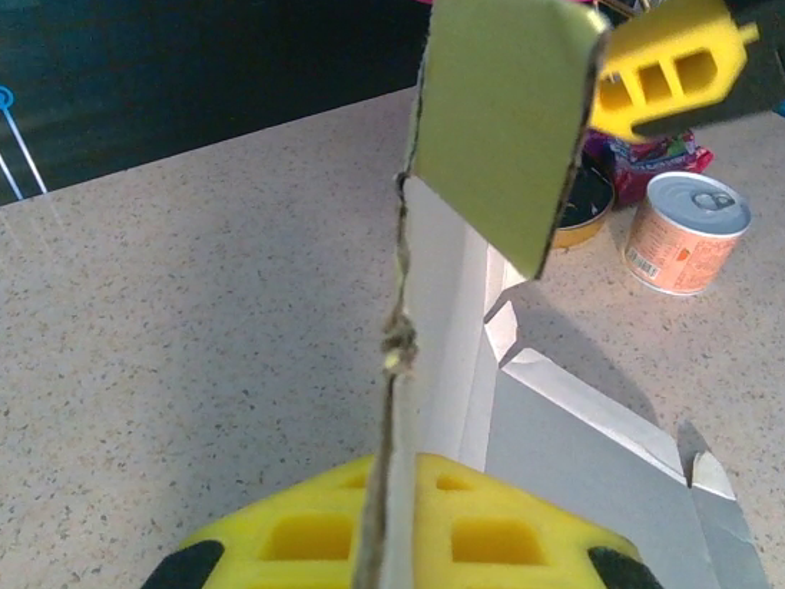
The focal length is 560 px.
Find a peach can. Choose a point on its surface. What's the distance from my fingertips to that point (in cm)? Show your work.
Where the fingertips would meet: pixel (404, 486), depth ≈ 9.3 cm
Peach can: pixel (684, 231), depth ≈ 39.1 cm
Forward = object depth - fingertip depth = 39.1 - 9.3 = 29.8 cm
Right of the fingertips ≈ 20.2 cm
Down from the fingertips ≈ -7.0 cm
Distance = √(forward² + right² + down²) = √(29.8² + 20.2² + (-7.0)²) = 36.7 cm
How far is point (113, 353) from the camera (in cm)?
36.0
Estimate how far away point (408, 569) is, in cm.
5.9
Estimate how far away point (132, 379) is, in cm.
34.7
